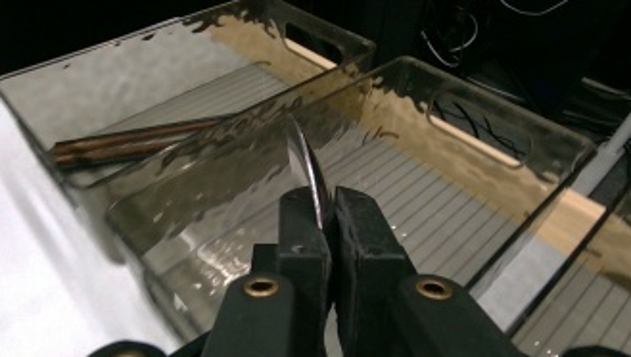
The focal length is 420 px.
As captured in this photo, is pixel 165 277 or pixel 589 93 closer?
pixel 165 277

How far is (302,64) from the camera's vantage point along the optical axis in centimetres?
42.9

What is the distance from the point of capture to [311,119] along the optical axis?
318 millimetres

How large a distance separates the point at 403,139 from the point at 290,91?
0.426 feet

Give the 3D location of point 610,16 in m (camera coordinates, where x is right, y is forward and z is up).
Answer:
(0.735, 1.115, 0.405)

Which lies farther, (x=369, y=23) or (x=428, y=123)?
(x=369, y=23)

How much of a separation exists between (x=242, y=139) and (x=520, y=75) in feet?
4.890

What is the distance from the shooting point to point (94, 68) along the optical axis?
0.339 meters

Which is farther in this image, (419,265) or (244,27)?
(244,27)

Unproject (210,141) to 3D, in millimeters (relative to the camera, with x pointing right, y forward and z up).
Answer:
(-68, 264, 24)

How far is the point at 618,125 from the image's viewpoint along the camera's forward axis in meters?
1.530

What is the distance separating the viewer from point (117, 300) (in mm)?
253

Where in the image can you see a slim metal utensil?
(303, 156)

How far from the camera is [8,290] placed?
0.252 meters

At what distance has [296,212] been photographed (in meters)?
0.091

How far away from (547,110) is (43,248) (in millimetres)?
1472

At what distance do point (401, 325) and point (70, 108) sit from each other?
36.3cm

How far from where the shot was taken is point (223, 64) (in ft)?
1.438
